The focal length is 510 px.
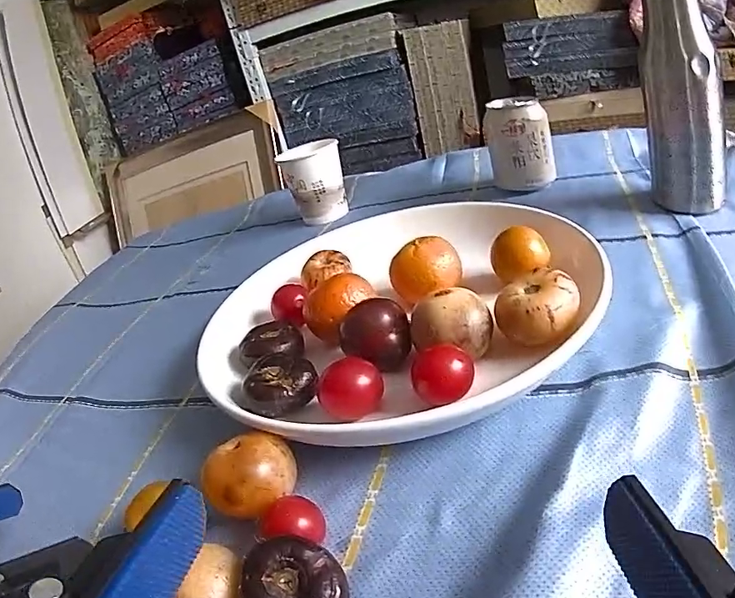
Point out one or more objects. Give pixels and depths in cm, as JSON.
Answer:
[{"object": "white bowl", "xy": [404, 431], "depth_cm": 21.1}]

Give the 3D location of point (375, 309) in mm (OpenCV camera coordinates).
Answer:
(4, 6, 277)

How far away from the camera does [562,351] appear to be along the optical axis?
0.704 feet

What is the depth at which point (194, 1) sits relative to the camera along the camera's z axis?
5.337ft

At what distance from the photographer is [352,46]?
130.7 cm

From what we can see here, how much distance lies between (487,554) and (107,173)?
5.783ft

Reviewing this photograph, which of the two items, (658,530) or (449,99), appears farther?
(449,99)

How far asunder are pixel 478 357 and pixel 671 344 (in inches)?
4.26

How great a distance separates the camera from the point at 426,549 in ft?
0.62

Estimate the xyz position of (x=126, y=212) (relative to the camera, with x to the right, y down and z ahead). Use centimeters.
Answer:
(-80.7, -29.9, 156.9)

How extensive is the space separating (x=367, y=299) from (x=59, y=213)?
1554 mm

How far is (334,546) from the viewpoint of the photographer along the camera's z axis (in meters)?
0.20

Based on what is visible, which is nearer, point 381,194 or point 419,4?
point 381,194

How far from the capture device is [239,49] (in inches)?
53.16

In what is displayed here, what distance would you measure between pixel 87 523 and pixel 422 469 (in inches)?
7.99

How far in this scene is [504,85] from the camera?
130.6 centimetres

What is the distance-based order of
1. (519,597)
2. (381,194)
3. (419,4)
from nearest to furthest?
(519,597) → (381,194) → (419,4)

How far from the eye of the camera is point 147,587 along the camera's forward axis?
8.2 cm
